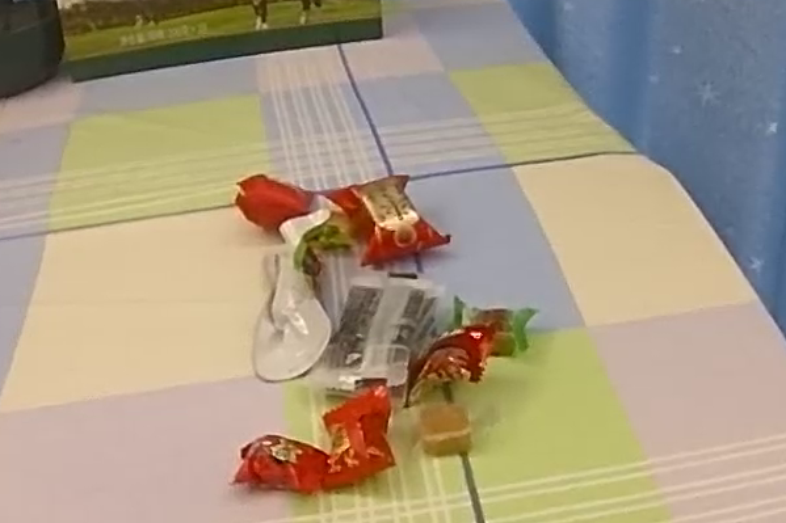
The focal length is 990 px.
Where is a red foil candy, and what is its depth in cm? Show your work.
Location: (379, 213)
Endpoints: (367, 183), (410, 257)
Span in pixels = √((410 - 367)² + (257 - 183)²) = 86 px
Real span ≈ 4.9 cm
Distance from the camera = focal length · real span / span in pixels = 990 · 4.9 / 86 = 56.4 cm
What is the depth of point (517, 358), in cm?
46.9
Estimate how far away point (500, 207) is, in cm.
57.8
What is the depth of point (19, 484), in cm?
42.0
